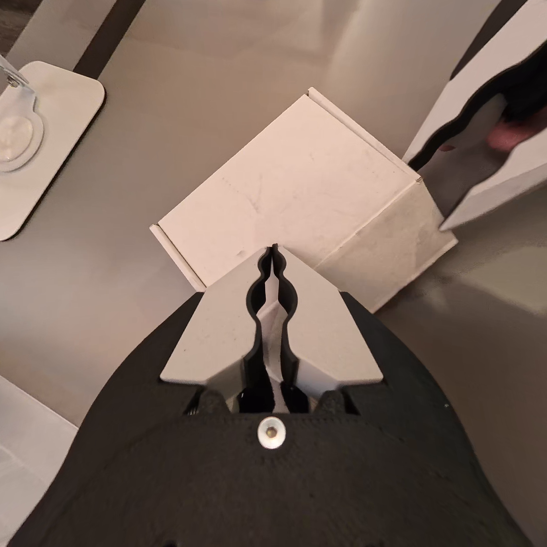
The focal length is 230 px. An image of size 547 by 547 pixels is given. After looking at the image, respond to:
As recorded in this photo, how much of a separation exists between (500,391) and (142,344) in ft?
0.732

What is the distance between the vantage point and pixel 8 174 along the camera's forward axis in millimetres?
279

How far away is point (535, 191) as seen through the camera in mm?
178

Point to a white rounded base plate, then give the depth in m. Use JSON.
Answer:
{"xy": [59, 97], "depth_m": 0.290}

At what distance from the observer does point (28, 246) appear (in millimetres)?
257

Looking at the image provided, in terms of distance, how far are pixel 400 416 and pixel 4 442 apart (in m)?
0.263

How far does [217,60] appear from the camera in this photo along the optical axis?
261 mm

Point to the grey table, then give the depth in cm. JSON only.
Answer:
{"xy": [89, 281], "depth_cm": 23.4}

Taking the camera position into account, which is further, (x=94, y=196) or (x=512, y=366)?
(x=94, y=196)

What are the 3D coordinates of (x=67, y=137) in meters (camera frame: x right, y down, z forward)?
(-0.245, -0.162, 0.273)

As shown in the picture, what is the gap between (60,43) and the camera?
0.317 m

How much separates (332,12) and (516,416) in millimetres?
399

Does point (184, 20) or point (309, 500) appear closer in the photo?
point (309, 500)

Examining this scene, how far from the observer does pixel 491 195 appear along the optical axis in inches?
4.89

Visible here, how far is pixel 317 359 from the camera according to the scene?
0.224 ft

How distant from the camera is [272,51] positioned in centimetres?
24.9

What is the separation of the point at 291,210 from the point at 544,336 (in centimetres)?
19.6

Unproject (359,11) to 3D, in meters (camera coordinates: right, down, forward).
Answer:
(0.089, -0.273, 0.239)

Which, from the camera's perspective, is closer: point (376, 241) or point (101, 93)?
point (376, 241)

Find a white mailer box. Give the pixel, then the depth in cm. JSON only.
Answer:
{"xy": [296, 189], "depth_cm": 15.4}
